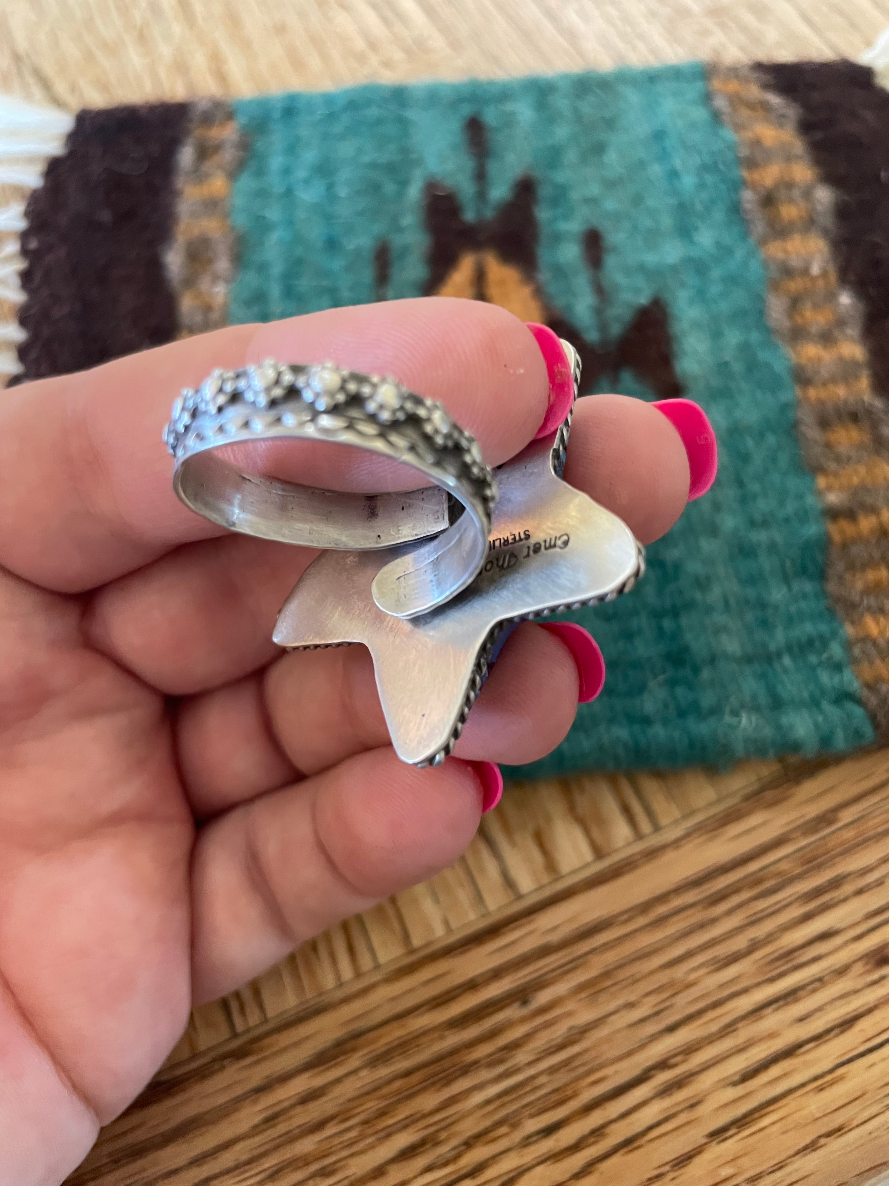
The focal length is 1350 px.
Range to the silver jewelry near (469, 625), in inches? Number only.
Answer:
4.7
